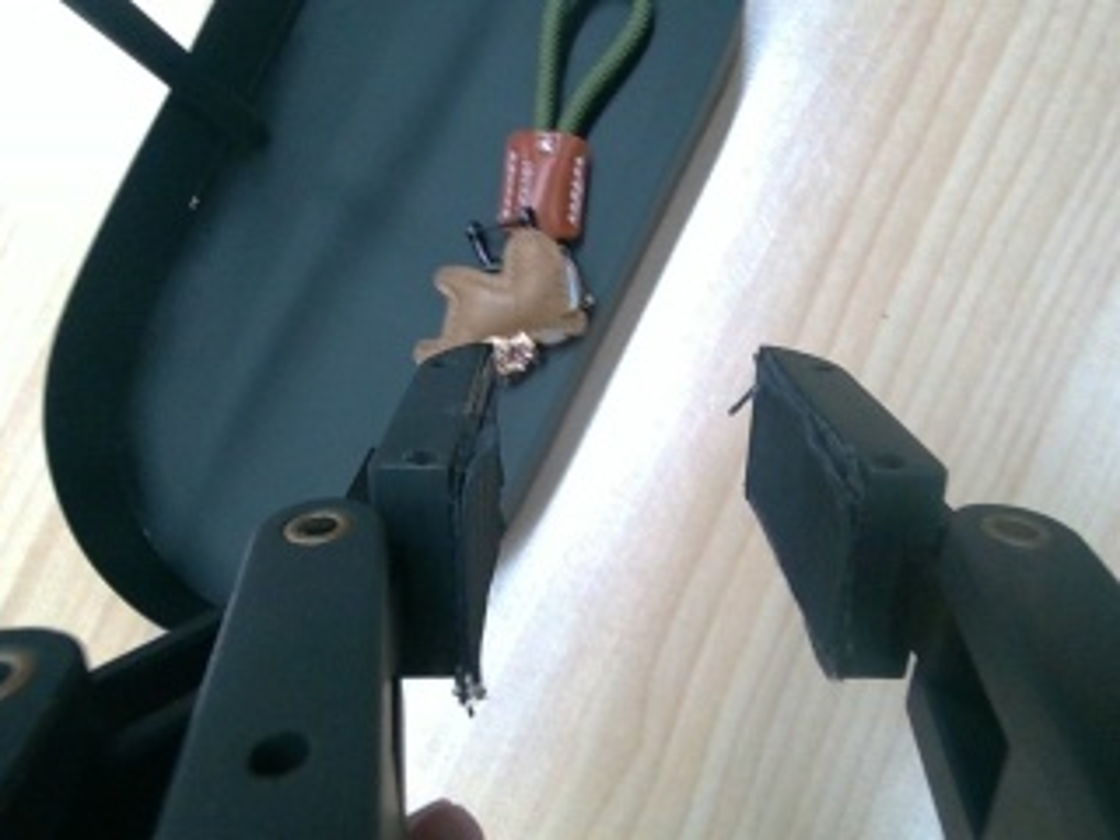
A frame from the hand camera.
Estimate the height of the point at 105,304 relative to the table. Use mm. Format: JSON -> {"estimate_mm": 21}
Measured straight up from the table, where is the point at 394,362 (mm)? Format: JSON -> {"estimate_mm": 0}
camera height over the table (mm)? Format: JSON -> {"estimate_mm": 236}
